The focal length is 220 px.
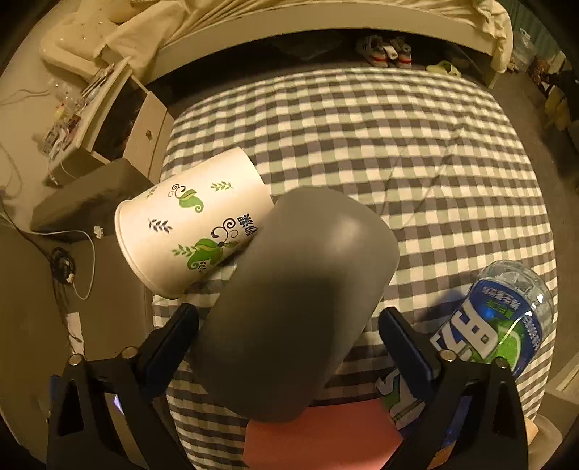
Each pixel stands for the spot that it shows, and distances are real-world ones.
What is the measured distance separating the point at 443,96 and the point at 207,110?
24.2 cm

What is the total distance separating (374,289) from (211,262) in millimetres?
84

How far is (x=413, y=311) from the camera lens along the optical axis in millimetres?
126

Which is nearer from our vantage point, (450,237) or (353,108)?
(450,237)

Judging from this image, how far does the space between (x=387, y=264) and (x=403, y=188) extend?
3.19 inches

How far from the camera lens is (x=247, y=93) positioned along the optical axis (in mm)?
182

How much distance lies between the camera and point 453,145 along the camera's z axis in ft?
0.451

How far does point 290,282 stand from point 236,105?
0.185 metres

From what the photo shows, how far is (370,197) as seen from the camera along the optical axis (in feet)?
0.469

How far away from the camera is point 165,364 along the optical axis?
0.216ft

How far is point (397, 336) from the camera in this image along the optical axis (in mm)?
82

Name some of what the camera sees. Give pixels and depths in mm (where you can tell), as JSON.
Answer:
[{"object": "pink cup", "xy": [318, 430]}, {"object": "checkered table", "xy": [362, 119], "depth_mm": 154}, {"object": "grey cup", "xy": [297, 307], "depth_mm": 80}, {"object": "blue-labelled water bottle", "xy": [499, 322]}]

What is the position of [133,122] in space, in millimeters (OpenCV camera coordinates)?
(-670, -517, 679)

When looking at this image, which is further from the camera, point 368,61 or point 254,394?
point 368,61

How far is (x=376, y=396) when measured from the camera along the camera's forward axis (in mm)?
118

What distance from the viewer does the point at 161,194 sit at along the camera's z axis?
0.102m

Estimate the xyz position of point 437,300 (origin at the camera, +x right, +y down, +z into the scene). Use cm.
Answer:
(10.0, 3.9, 12.4)

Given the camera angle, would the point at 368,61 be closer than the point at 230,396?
No
